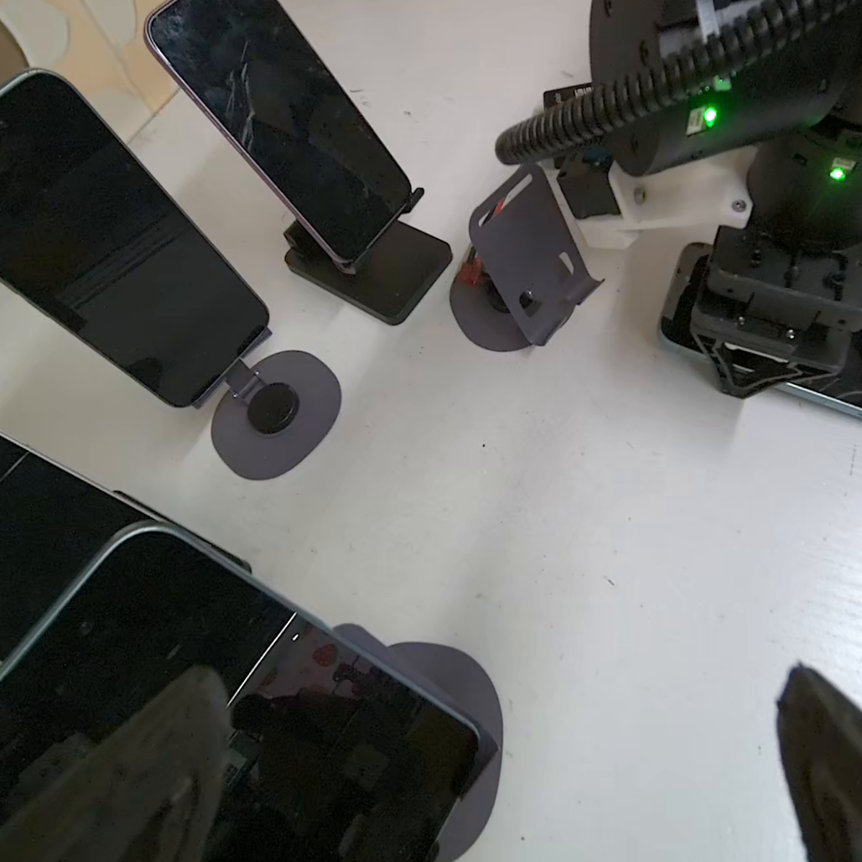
The correct sideways move for the gripper to avoid the round stand at x=273, y=428 is to the right.
Best lateral move for the gripper to clear the glossy black phone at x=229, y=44: right.
The glossy black phone is the target; the vertical direction the round stand at x=273, y=428 needs to travel in the image is up.
